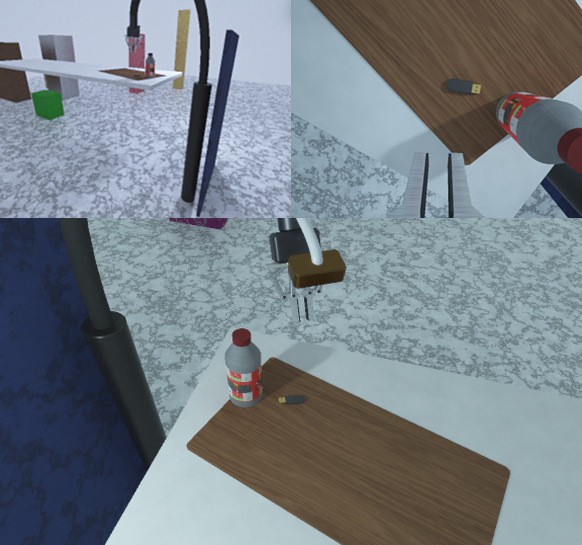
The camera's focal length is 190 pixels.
<question>how far away is the USB stick at pixel (463, 86) from the camera in this shot
Tell me briefly.</question>
<answer>About 26.1 cm.</answer>
<question>Distance from camera: which is greater, the surface at (476, 54) or the bottle at pixel (553, 132)? Answer in a sentence.</question>
<answer>I think the surface at (476, 54).</answer>
<question>Find the real distance, not the image one, between the bottle at pixel (553, 132) and the USB stick at pixel (463, 86). Tell me briefly.</question>
<answer>Around 13.8 cm, point to point.</answer>
<question>From where this photo was taken, how far away is the surface at (296, 180)? Tell me briefly.</question>
<answer>116.7 cm or so.</answer>
<question>Is the surface at (581, 203) in front of the surface at (533, 80), as seen from the camera?</question>
<answer>No</answer>
<question>Which sits in front relative to the camera, the surface at (381, 207) or the surface at (401, 49)? Answer in a sentence.</question>
<answer>The surface at (401, 49) is closest.</answer>
<question>What is the distance between the camera and the surface at (313, 146)? Tell me briefly.</question>
<answer>Depth: 111.9 cm.</answer>
